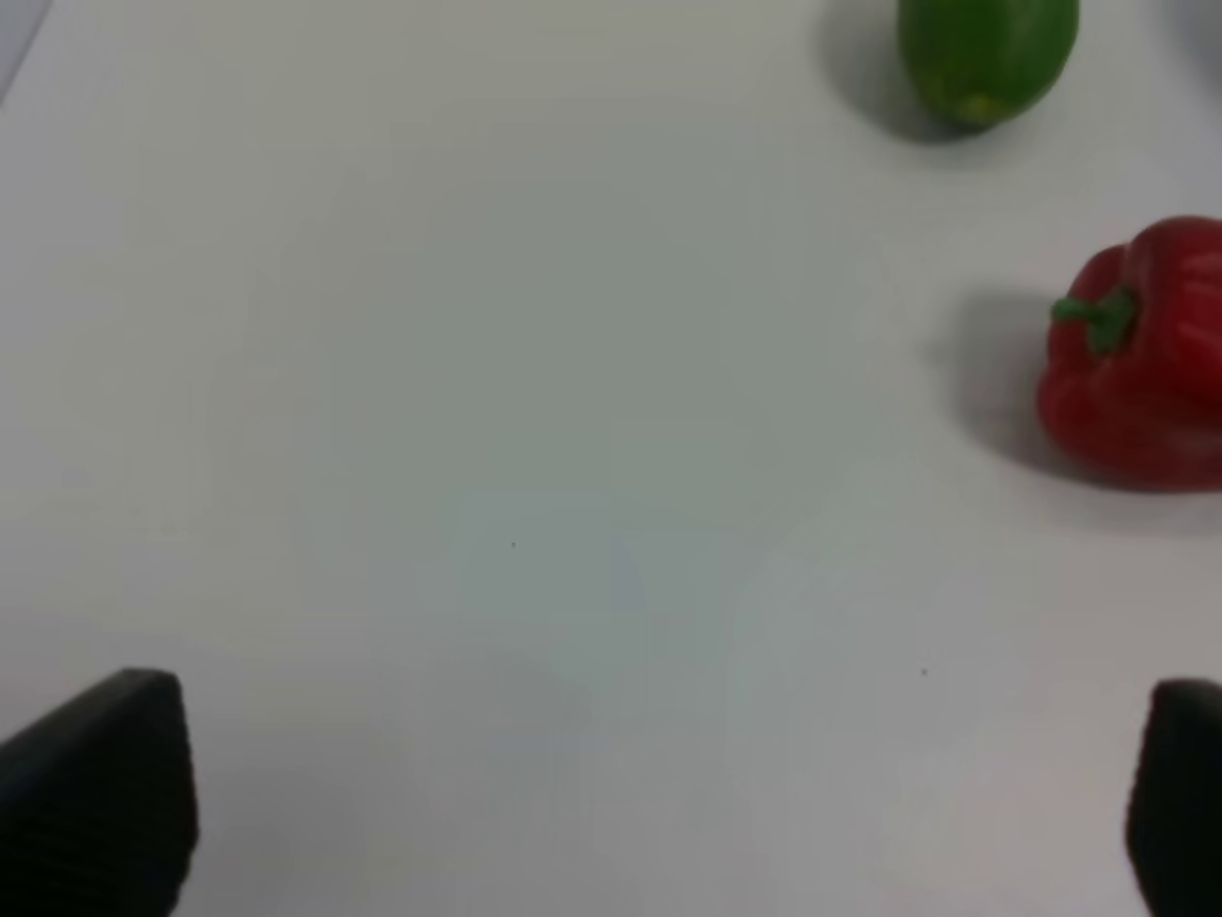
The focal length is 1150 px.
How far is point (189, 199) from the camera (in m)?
0.44
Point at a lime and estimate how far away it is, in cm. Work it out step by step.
Location: (982, 58)
Edges: (905, 63), (1064, 63)
Apparent span = 1064 − 905 = 159 px
Physical span ≈ 5.8 cm
Depth = focal length × physical span / apparent span = 1150 × 5.8 / 159 = 41.9 cm
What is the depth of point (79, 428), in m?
0.40
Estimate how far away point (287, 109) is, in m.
0.46
